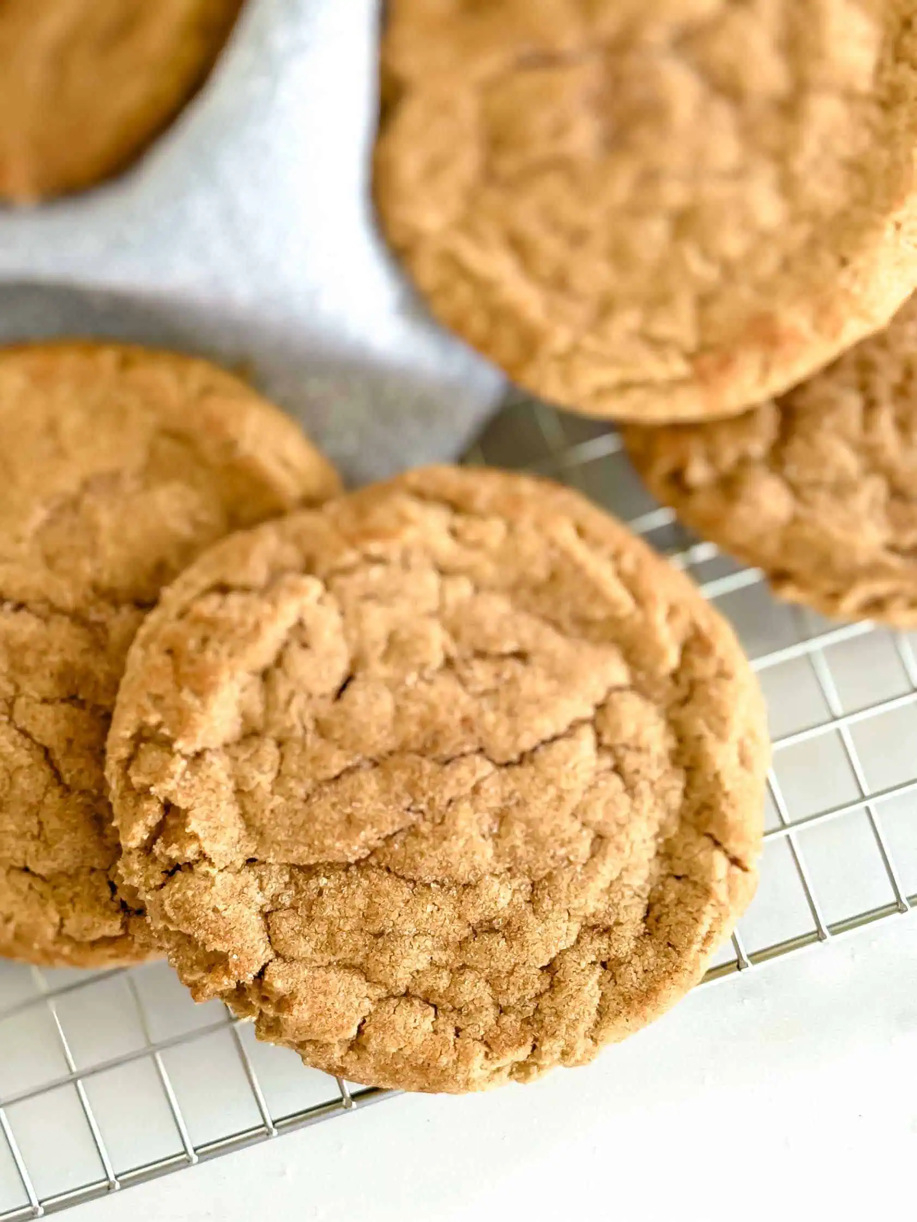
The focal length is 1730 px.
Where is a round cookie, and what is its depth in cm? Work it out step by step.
Pixel: (439, 781)
Edge pixels: (111, 756), (757, 800)
Size in the image = √((757 − 111)² + (800 − 756)²) = 647 px
Physical size ≈ 9.0 cm
Depth = focal length × physical size / size in the image = 1730 × 9.0 / 647 = 24.1 cm
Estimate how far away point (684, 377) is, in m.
0.24
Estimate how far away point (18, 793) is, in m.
0.25
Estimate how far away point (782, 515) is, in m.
0.26
